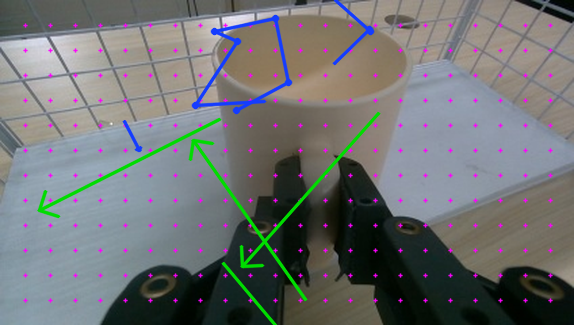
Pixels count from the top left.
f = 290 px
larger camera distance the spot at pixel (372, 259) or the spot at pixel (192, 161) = the spot at pixel (192, 161)
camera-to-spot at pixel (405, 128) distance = 23.6 cm
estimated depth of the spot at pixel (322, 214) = 8.9 cm
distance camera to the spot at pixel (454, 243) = 18.6 cm
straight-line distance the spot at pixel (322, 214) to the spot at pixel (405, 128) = 17.5 cm
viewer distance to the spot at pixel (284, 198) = 7.8 cm
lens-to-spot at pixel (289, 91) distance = 18.8 cm
